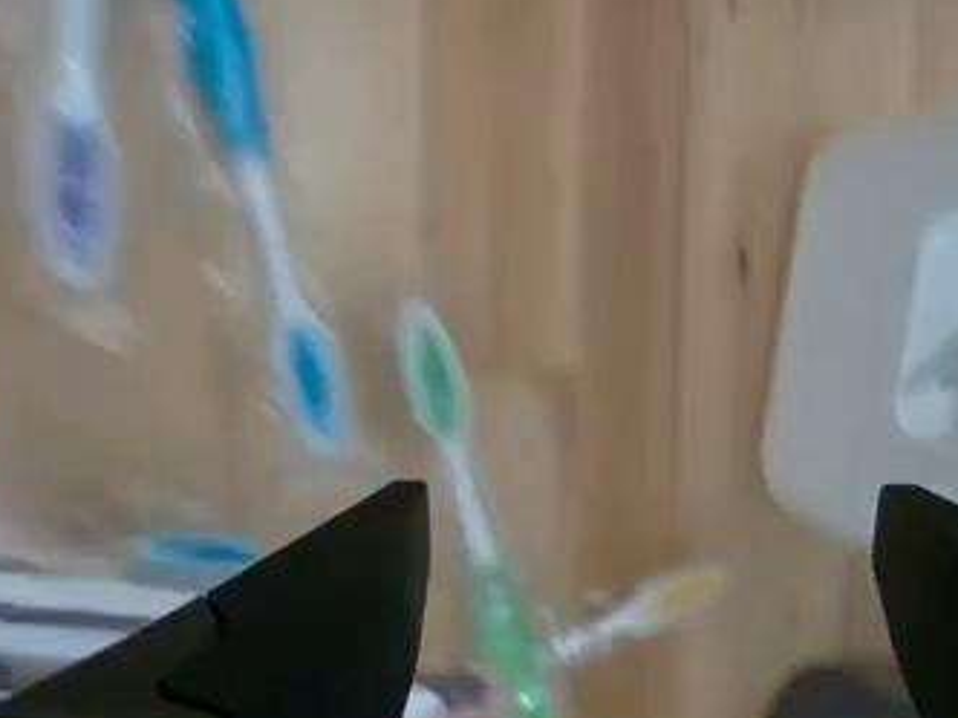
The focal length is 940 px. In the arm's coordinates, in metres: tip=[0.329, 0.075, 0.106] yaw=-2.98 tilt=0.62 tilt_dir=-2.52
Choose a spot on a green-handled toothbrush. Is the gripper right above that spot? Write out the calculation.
Green-handled toothbrush: pixel (434, 373)
Where the gripper would land: (328, 401)
Offset right in the picture ≈ 0.027 m
Offset up in the picture ≈ 0.004 m
Picture right, in the arm's axes = (cos(yaw), sin(yaw)) = (cos(-2.98), sin(-2.98)) = (-0.987, -0.161)
Picture up, in the arm's axes = (-sin(yaw), cos(yaw)) = (0.161, -0.987)
Move = offset right × picture right + offset up × picture up = 0.027 × (-0.987, -0.161) + 0.004 × (0.161, -0.987) = (-0.026, -0.008) m
Goal = tip + move = (0.329, 0.075) + (-0.026, -0.008) = (0.303, 0.067) m
Distance to move = √((-0.026)² + (-0.008)²) = 0.027 m
Lined up (within 0.02 m)? 0.027 ≥ 0.02, so no
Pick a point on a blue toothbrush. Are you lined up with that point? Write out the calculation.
Blue toothbrush: pixel (249, 136)
Where the gripper would land: (328, 401)
Offset right in the picture ≈ -0.016 m
Offset up in the picture ≈ 0.055 m
Picture right, in the arm's axes = (cos(yaw), sin(yaw)) = (cos(-2.98), sin(-2.98)) = (-0.987, -0.161)
Picture up, in the arm's axes = (-sin(yaw), cos(yaw)) = (0.161, -0.987)
Move = offset right × picture right + offset up × picture up = -0.016 × (-0.987, -0.161) + 0.055 × (0.161, -0.987) = (0.025, -0.052) m
Goal = tip + move = (0.329, 0.075) + (0.025, -0.052) = (0.354, 0.023) m
Distance to move = √(0.025² + (-0.052)²) = 0.058 m
Lined up (within 0.02 m)? 0.058 ≥ 0.02, so no
